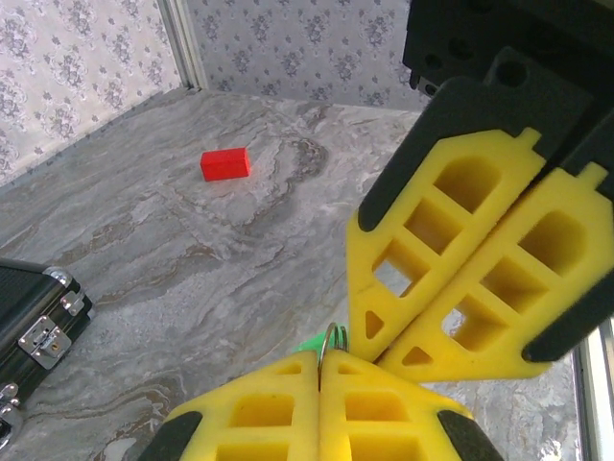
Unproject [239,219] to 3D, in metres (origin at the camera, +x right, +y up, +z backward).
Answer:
(-0.085, 0.014, -0.444)

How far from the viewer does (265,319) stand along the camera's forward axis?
33.6 cm

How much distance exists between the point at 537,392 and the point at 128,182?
52.3 cm

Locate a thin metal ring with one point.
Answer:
(333, 334)

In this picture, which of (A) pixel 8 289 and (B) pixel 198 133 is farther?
(B) pixel 198 133

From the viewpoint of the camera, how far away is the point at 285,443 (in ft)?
0.188

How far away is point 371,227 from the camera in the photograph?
0.084 metres

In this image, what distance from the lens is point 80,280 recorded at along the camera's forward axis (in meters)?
0.389

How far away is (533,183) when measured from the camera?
0.077 m

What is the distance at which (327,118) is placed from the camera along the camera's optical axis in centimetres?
62.1

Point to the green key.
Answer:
[309, 342]

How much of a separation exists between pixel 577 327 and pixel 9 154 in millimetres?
704

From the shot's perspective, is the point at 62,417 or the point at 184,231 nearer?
the point at 62,417

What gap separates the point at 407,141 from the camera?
81mm

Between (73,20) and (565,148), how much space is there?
0.753 m

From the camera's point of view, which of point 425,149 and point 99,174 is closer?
point 425,149

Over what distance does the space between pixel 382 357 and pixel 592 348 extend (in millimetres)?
296

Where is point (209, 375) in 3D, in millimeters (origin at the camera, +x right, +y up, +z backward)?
(-82, -115, -300)

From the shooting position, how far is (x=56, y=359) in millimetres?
300
